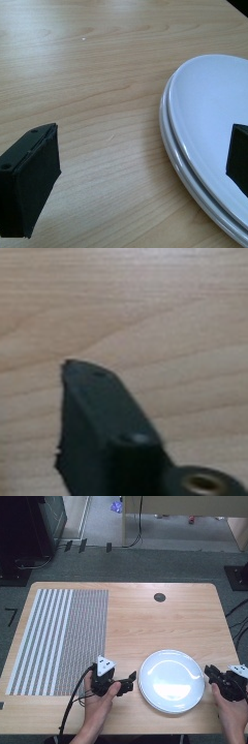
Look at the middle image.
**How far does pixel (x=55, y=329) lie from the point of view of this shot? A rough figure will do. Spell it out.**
one hundred eighty-seven millimetres

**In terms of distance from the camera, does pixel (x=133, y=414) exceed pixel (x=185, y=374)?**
no

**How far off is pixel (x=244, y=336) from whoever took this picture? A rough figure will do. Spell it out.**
one hundred eighty-three millimetres

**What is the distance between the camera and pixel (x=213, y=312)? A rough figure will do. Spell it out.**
one hundred eighty-nine millimetres

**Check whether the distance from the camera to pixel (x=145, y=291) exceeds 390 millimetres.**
no

